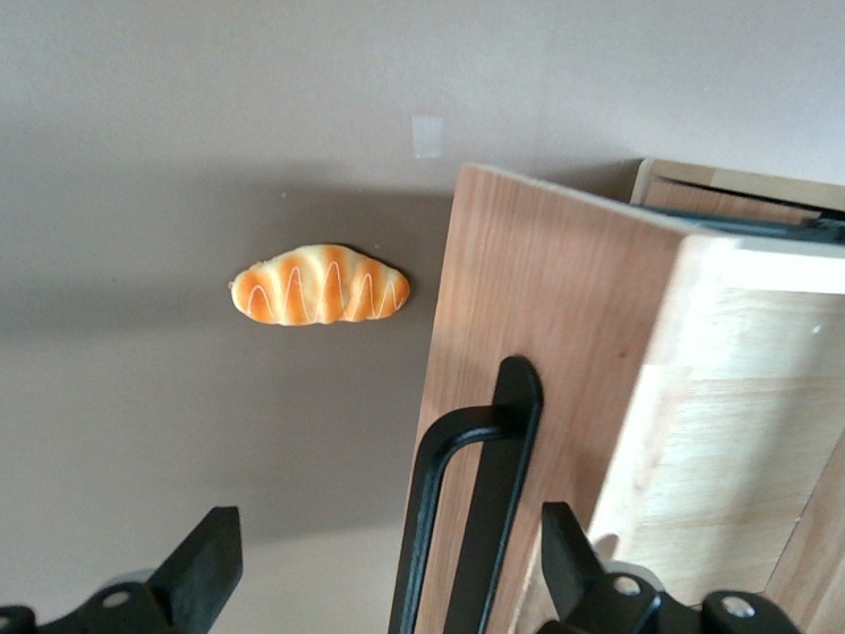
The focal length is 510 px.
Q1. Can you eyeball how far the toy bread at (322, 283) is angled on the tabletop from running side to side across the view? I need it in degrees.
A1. 5

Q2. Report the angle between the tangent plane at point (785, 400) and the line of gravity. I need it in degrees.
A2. 89

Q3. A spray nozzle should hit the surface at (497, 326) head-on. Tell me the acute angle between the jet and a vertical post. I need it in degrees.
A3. 90

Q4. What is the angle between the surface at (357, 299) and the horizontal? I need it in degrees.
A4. 8

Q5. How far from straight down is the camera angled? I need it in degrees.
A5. 27

